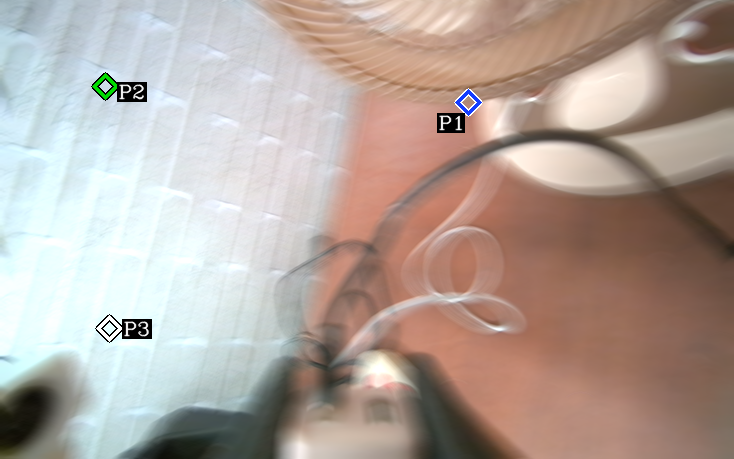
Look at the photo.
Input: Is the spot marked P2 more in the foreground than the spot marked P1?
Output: no
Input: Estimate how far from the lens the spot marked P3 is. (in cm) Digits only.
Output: 43.2
